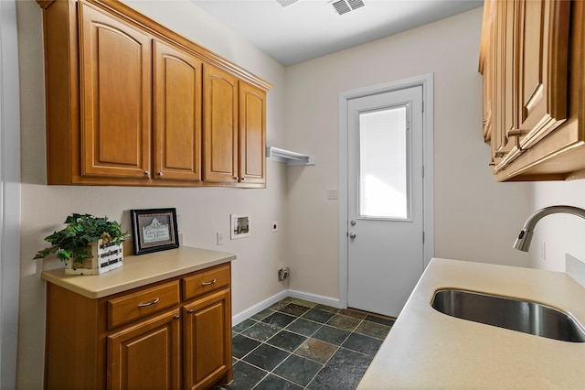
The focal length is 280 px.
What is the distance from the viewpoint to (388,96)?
115 inches

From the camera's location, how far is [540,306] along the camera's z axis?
45.7 inches

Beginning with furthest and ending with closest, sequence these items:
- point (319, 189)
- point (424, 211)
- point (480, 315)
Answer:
point (319, 189)
point (424, 211)
point (480, 315)

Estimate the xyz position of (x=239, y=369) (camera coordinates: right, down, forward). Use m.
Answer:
(-0.40, 1.30, 2.10)

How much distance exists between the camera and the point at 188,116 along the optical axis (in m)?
1.96

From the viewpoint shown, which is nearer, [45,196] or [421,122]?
[45,196]

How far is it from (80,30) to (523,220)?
10.9 feet

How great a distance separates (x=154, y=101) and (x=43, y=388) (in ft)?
5.70

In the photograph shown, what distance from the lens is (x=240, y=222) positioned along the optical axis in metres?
2.91

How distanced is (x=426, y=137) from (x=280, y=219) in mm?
1849

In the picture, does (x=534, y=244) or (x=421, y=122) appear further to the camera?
(x=421, y=122)

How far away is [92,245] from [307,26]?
2573 millimetres

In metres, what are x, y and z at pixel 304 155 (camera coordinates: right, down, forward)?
(0.15, -0.47, 3.36)

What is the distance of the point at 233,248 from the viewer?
2.82 m

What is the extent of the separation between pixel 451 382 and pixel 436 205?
2.28m

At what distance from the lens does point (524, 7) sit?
0.60 metres

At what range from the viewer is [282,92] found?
140 inches

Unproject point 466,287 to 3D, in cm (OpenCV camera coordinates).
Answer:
(85, 45, 137)

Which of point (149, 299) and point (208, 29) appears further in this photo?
point (208, 29)

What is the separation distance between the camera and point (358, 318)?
9.70 feet

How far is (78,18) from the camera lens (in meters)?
1.40

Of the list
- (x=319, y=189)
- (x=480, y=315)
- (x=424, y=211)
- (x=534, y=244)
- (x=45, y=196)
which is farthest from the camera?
(x=319, y=189)

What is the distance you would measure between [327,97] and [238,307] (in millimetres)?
2509
